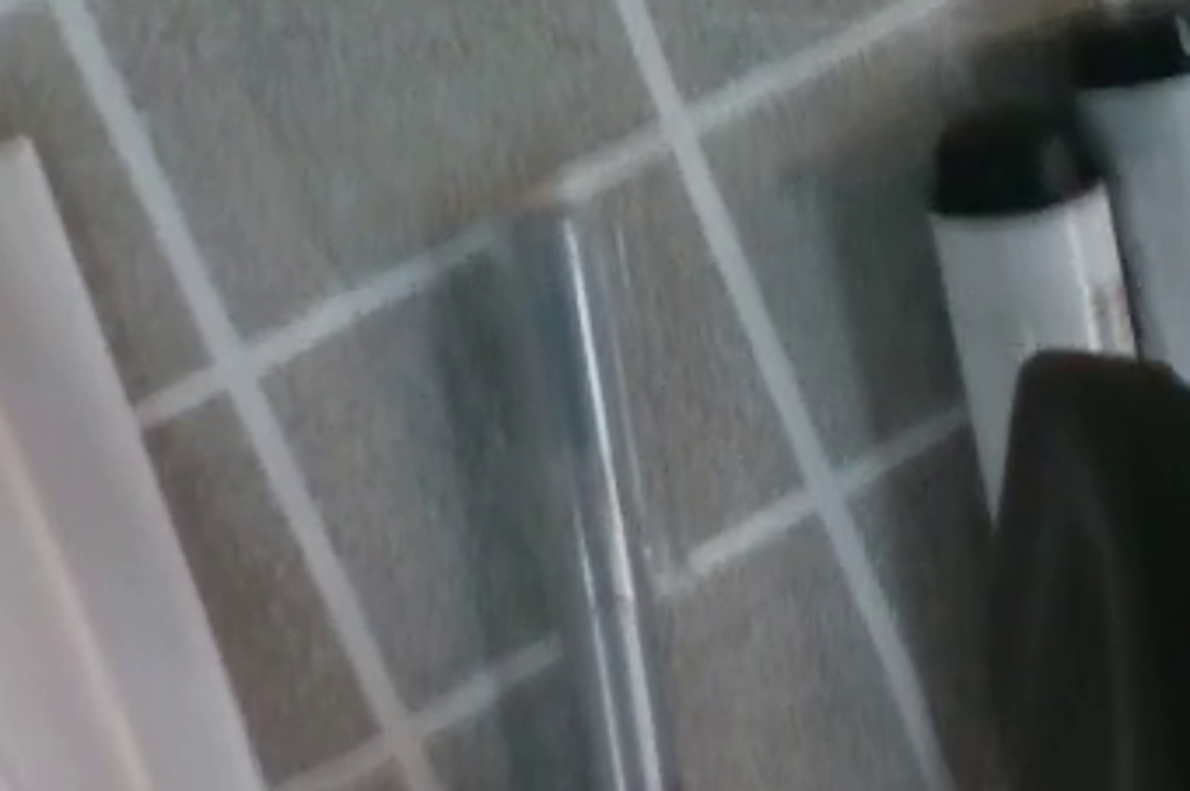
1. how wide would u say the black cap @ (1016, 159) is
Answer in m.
0.014
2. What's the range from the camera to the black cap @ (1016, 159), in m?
0.195
